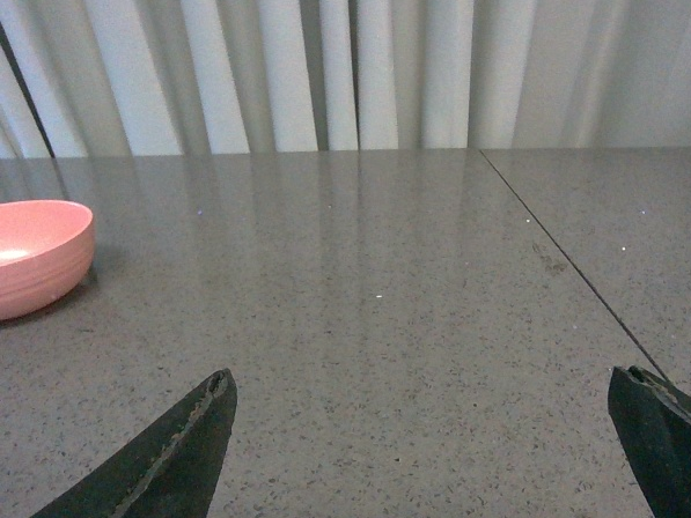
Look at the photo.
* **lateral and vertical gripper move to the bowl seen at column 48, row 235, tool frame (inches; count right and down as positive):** [-11.4, 3.9]
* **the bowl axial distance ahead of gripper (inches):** 11.2
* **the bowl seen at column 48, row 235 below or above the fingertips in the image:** above
